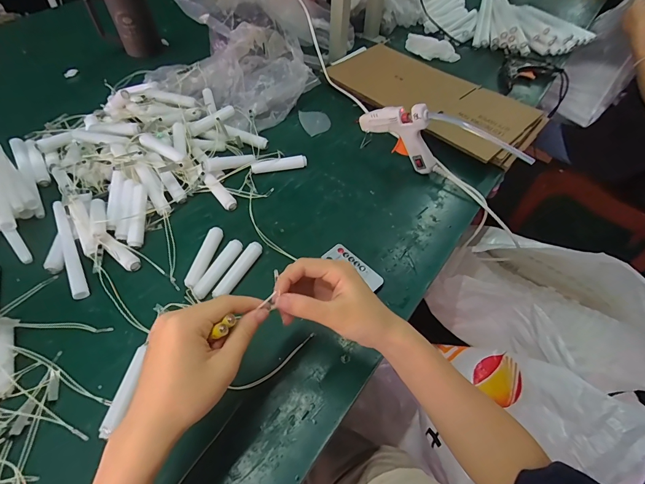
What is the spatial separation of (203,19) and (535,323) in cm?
83.5

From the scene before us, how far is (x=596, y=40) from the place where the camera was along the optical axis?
108.2 centimetres

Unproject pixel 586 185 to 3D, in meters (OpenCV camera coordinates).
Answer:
(0.900, -0.193, 1.178)

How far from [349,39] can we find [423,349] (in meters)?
0.771

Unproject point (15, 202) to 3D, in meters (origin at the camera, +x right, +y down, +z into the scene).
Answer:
(-0.415, -0.053, 0.467)

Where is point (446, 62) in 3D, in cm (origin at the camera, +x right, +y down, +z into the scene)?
(31.1, -45.1, 86.9)

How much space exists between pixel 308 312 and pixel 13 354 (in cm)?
34.1

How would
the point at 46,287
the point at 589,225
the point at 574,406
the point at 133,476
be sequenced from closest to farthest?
1. the point at 133,476
2. the point at 46,287
3. the point at 574,406
4. the point at 589,225

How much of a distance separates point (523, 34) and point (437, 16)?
245 mm

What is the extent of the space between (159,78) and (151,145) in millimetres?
237

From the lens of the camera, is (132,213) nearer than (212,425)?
No

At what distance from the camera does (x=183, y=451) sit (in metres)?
0.329

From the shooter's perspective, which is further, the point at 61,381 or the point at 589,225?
the point at 589,225

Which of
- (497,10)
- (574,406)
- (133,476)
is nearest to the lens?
(133,476)

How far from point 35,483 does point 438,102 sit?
0.803 m

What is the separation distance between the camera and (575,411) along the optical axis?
0.490m

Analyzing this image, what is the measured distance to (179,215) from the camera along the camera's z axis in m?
0.515

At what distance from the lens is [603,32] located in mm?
1094

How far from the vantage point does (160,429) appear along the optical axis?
0.742 ft

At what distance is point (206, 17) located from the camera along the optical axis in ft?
2.161

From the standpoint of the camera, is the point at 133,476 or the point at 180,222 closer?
the point at 133,476

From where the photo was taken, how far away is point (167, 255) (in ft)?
1.528

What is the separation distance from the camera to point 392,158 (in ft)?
1.969
